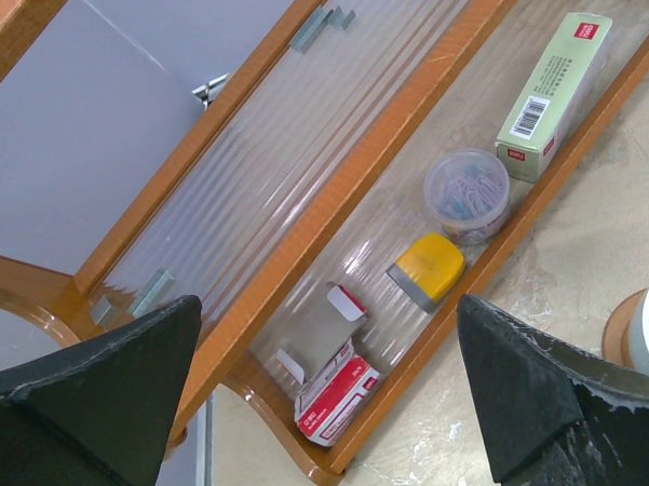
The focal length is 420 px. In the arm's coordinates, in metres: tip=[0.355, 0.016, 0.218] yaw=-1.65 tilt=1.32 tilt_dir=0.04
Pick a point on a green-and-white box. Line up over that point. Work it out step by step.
Green-and-white box: at (569, 65)
Where the gripper would land: (455, 374)
Gap right in the image ≈ 0.120 m
Gap up in the image ≈ 0.192 m
Image right, in the arm's axes = (cos(yaw), sin(yaw)) = (cos(-1.65), sin(-1.65)) = (-0.079, -0.997)
Image up, in the arm's axes = (-sin(yaw), cos(yaw)) = (0.997, -0.079)
Move = gap right * image right + gap up * image up = 0.120 * (-0.079, -0.997) + 0.192 * (0.997, -0.079) = (0.182, -0.135) m
New position = tip + move = (0.355, 0.016) + (0.182, -0.135) = (0.537, -0.119) m
Length of the move = sqrt(0.182^2 + (-0.135)^2) = 0.227 m
Already lined up (within 0.02 m)? 0.227 >= 0.02, so no
